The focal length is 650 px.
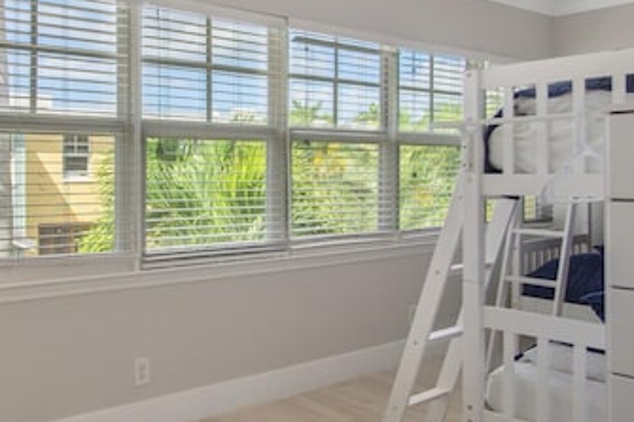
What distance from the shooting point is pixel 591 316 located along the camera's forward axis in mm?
2666

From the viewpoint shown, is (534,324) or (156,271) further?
(156,271)

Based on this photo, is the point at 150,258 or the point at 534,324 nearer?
the point at 534,324

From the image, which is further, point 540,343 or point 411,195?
point 411,195

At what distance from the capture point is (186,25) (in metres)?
2.86

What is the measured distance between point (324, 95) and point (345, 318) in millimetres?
1219

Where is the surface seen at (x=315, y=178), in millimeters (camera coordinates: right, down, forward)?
(-21, -173, 3479)

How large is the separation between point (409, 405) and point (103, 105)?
1699mm

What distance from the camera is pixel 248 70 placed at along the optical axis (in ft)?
10.2

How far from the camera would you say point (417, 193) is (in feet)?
13.5

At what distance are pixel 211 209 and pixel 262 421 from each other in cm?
98

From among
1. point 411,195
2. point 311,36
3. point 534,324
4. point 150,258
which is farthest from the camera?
point 411,195

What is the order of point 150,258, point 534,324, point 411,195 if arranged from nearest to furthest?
point 534,324, point 150,258, point 411,195

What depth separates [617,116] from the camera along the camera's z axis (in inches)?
67.5

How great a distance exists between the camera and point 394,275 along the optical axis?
12.9ft

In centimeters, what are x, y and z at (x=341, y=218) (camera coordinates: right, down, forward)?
(12, 4, 364)

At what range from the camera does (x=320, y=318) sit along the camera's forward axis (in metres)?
3.52

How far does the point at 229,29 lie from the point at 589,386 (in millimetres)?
2042

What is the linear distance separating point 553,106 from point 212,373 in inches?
71.9

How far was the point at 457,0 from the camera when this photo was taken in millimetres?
4261

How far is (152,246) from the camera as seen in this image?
2786mm

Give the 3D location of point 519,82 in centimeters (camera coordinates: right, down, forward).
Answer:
(64, -42, 223)

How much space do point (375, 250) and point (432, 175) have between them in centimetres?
72
